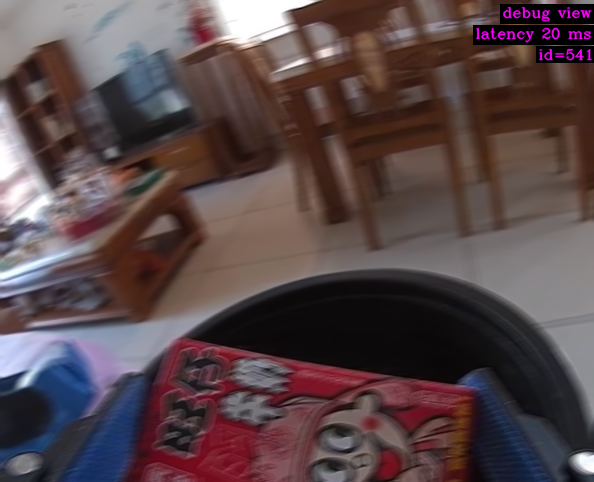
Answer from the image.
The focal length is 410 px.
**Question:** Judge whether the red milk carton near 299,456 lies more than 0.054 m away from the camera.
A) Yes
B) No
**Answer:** A

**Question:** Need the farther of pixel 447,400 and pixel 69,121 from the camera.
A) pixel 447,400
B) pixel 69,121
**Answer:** B

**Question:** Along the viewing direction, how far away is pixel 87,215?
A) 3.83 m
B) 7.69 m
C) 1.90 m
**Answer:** C

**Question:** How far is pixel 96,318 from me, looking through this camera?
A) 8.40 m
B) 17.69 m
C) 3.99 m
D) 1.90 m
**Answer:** D

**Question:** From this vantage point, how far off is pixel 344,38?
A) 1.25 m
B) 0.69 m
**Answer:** A

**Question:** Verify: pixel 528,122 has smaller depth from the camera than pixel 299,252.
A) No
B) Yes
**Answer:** B

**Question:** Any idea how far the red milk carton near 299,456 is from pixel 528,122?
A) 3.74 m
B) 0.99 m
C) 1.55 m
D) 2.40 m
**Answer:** C

